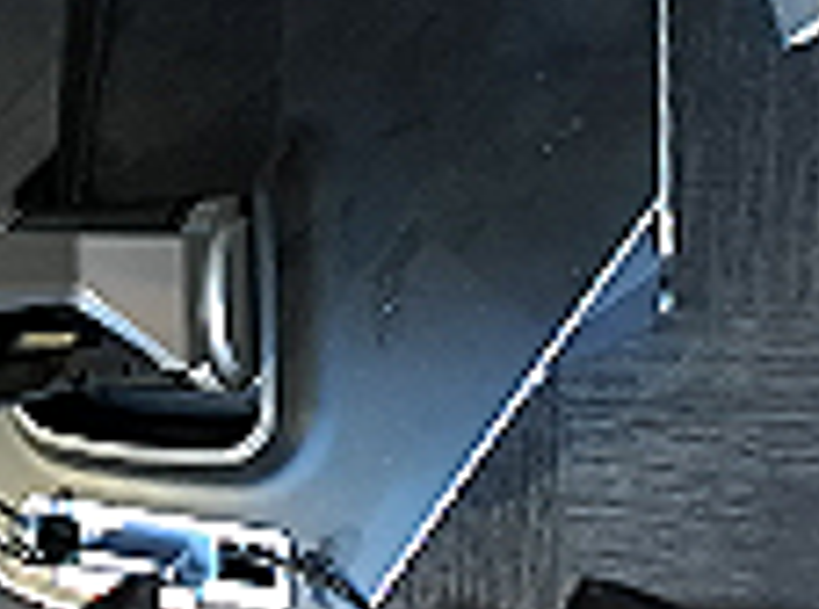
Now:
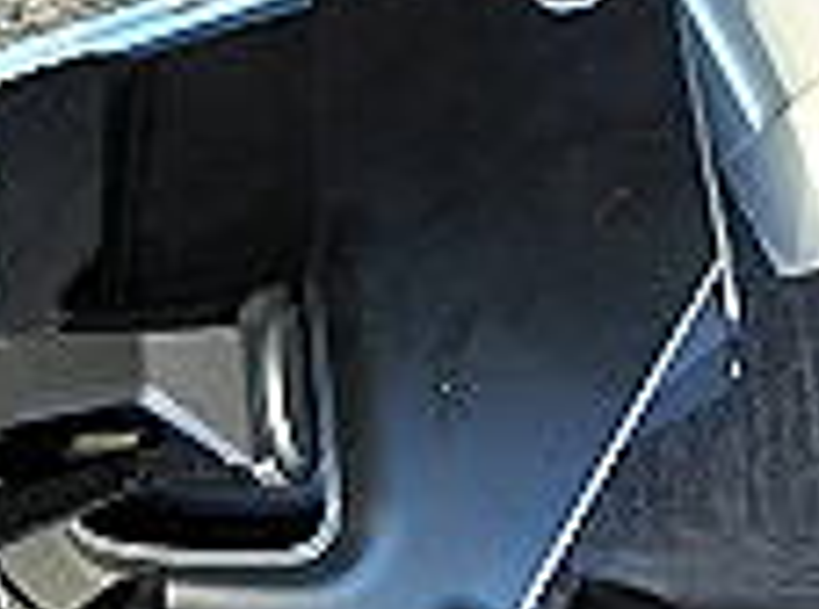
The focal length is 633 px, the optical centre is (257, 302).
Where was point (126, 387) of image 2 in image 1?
[60, 289]
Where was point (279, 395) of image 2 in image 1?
[220, 304]
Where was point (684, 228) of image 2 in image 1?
[631, 163]
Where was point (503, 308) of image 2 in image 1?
[449, 232]
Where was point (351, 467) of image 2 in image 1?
[286, 377]
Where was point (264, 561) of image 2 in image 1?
[199, 460]
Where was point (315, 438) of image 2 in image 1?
[256, 347]
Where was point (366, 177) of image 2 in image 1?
[327, 89]
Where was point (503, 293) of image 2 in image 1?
[450, 217]
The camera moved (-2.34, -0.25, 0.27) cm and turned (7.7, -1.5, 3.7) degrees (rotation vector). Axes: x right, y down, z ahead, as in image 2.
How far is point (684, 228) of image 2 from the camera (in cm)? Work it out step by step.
In image 1: (631, 163)
Lens distortion: small
Corrected for the turn = (631, 163) rotated by (-7.7, 1.5, -3.7) degrees = (638, 225)
Parallax in x = 638 − 684 = -46 px
Pixels from centre = 638 − 257 = 381 px
Depth = (focal length × move right − pixels from centre × move ahead) / parallax = (633 × (-2.34) − 381 × 0.27) / (-46) = (-1481.22 − 102.87) / (-46) = -1584.09 / (-46) = 34.4 cm
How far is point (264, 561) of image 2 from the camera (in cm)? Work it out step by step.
In image 1: (199, 460)
Lens distortion: small
Corrected for the turn = (199, 460) rotated by (-7.7, 1.5, -3.7) degrees = (227, 557)
Parallax in x = 227 − 264 = -37 px
Pixels from centre = 227 − 257 = -30 px
Depth = (focal length × move right − pixels from centre × move ahead) / parallax = (633 × (-2.34) − (-30) × 0.27) / (-37) = (-1481.22 − (-8.1)) / (-37) = -1473.12 / (-37) = 39.8 cm
